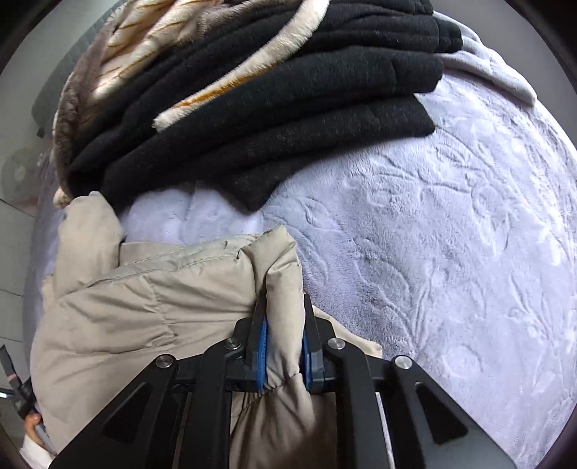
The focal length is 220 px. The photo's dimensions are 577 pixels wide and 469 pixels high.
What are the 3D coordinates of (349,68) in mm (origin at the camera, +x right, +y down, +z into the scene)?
(43, -120, 113)

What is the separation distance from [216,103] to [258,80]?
0.108ft

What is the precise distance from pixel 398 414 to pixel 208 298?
4.01 inches

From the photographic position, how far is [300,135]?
0.136 meters

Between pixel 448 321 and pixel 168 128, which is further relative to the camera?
pixel 168 128

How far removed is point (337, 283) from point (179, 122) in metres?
0.158

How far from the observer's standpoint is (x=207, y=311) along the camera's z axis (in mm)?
113

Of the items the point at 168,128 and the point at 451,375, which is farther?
the point at 168,128

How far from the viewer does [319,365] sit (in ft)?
0.218

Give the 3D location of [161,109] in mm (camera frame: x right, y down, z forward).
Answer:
(-108, -115, 143)

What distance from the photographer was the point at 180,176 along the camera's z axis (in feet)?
0.550

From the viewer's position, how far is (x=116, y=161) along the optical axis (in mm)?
163

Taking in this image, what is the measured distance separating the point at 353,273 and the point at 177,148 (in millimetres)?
152

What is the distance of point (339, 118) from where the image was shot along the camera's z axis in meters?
0.132

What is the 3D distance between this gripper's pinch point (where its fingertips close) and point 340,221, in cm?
6.0

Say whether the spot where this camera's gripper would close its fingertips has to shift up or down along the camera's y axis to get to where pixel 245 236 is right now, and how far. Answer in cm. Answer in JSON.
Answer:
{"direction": "up", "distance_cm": 4.1}

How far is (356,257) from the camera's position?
125 millimetres

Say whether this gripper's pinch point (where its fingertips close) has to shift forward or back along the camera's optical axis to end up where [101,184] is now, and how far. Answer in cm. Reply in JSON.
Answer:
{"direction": "forward", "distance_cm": 4.6}

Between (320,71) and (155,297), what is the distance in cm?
17.4

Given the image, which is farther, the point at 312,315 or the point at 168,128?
the point at 168,128

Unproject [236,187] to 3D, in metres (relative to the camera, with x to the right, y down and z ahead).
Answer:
(-0.038, -0.041, 0.159)

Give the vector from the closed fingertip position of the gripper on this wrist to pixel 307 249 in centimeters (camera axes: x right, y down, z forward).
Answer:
(1.2, -3.2, 0.8)

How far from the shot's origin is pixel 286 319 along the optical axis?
0.087 metres

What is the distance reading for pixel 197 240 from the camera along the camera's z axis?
16.2cm

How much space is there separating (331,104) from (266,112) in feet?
0.146
